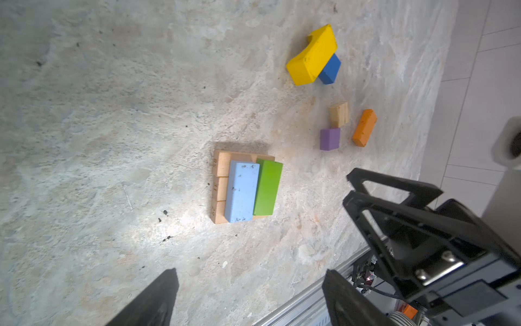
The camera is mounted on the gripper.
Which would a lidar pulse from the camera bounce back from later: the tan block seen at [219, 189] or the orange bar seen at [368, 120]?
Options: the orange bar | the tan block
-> the orange bar
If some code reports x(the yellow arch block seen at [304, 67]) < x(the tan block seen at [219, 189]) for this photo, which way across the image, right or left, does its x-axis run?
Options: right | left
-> left
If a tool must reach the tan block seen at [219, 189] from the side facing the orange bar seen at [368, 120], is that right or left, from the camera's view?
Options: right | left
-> right
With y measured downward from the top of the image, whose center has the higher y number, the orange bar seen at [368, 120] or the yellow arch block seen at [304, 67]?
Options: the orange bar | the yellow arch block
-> the orange bar
